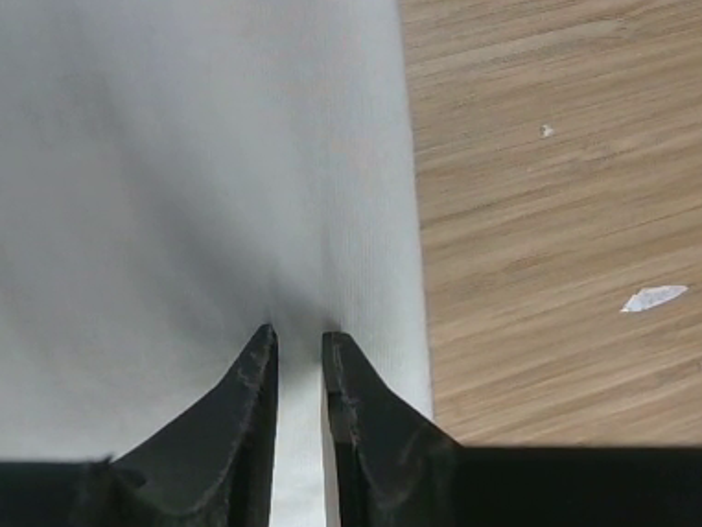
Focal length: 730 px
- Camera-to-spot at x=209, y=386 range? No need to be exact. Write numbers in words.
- fifteen centimetres
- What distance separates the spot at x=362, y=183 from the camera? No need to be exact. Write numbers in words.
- fourteen centimetres
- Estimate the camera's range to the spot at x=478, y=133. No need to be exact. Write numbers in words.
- fourteen centimetres
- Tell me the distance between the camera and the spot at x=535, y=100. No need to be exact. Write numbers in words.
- fourteen centimetres
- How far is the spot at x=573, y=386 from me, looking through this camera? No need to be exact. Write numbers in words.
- nineteen centimetres
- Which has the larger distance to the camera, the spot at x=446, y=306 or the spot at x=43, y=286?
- the spot at x=446, y=306
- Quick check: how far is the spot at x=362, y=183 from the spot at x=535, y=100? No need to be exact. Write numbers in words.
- four centimetres
